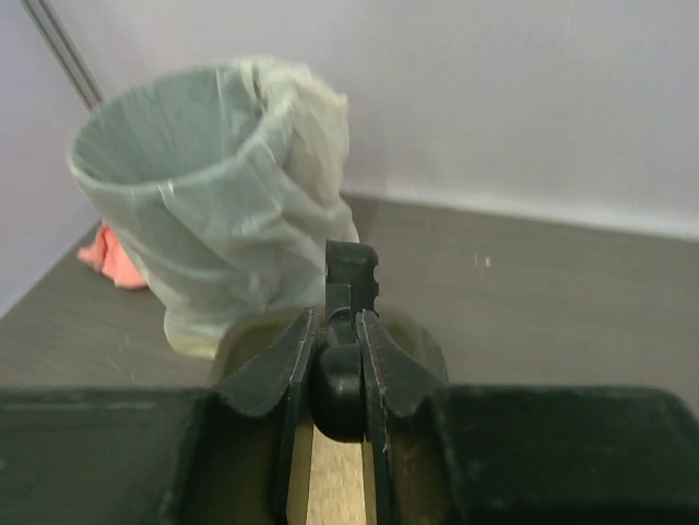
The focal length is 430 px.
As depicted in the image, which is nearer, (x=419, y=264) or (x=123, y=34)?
(x=419, y=264)

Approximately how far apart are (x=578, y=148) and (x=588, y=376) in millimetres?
312

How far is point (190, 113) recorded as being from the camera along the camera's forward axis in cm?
54.0

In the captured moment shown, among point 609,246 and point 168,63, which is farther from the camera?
point 168,63

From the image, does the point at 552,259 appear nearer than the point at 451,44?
No

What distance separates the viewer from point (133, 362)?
585 mm

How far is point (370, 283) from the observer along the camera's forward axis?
219 mm

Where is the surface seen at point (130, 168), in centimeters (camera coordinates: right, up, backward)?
(-25.4, 11.8, -50.9)

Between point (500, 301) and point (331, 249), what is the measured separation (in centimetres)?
41.7

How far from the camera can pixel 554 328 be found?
534mm

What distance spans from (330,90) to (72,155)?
0.930 feet

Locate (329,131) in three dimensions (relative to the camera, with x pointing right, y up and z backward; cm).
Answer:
(-1.6, 15.5, -49.1)

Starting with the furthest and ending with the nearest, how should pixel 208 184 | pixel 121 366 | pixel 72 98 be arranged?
pixel 72 98 > pixel 121 366 > pixel 208 184

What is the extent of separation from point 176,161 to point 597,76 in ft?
1.76

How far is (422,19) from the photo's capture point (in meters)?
0.54

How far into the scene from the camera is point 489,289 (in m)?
0.59

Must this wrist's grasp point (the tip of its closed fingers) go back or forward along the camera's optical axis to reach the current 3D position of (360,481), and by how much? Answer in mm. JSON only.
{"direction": "forward", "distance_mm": 285}

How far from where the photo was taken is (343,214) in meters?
0.58

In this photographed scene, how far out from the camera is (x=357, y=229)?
0.70m

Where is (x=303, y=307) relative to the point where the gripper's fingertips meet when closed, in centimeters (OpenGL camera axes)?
(-5.0, -3.4, -40.7)

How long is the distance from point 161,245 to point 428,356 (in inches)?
11.50

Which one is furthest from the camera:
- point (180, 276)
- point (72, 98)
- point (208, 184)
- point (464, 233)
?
point (72, 98)

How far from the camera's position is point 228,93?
20.62 inches

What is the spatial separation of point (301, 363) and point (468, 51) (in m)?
0.57

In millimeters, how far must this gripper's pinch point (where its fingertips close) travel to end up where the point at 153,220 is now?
314

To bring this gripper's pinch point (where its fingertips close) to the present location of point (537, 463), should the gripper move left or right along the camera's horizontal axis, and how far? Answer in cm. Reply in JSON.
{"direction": "right", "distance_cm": 1.6}

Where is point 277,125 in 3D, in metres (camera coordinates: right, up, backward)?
(-0.063, 0.137, -0.413)
